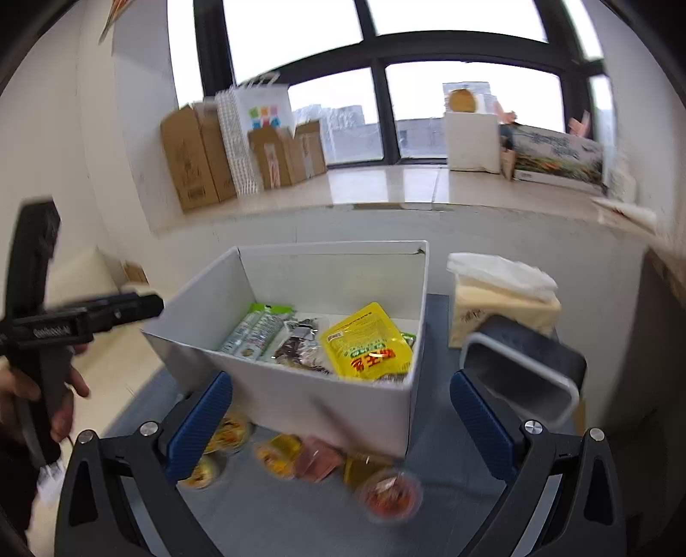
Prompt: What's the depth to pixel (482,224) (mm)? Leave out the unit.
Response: 372

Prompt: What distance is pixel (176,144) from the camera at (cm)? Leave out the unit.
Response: 68.5

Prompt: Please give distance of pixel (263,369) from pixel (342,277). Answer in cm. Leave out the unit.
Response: 20.4

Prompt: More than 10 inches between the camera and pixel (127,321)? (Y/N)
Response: N

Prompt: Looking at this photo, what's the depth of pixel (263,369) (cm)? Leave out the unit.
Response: 17.3

